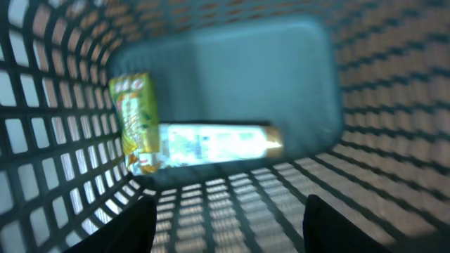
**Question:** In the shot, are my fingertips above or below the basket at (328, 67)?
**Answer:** below

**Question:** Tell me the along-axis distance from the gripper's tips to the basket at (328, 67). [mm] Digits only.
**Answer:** 317

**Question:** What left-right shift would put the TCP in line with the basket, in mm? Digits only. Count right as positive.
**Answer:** 173

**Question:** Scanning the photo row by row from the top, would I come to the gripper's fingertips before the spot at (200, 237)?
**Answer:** yes

